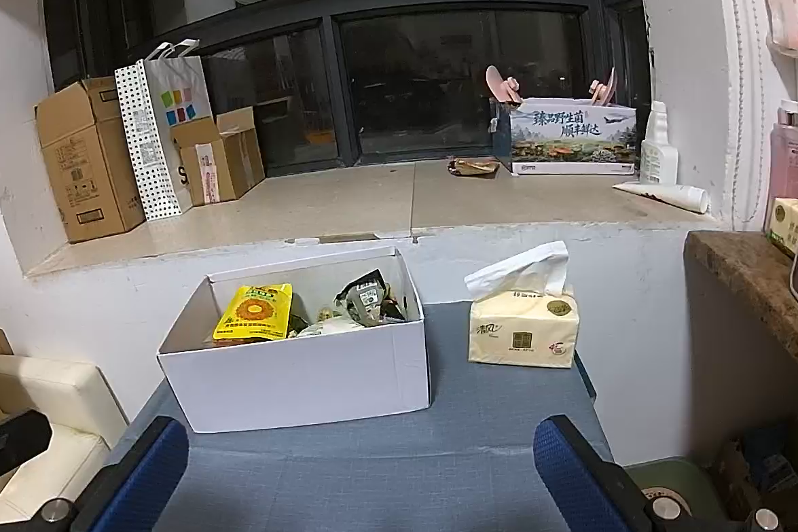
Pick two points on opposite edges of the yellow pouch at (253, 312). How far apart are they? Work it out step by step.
Real size ~ 8.2 cm
Endpoints: (224, 313), (289, 311)
Apparent size = sqrt((289 - 224)**2 + (313 - 311)**2) = 65 px
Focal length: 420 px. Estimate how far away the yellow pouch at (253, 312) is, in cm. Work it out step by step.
Distance from the camera = focal length * real size / apparent size = 420 * 8.2 / 65 = 53.0 cm
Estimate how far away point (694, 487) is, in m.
0.727
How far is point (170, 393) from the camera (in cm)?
54.1
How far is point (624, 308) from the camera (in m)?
0.602
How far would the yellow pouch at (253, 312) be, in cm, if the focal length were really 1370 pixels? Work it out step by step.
Distance from the camera = focal length * real size / apparent size = 1370 * 8.2 / 65 = 172.8 cm
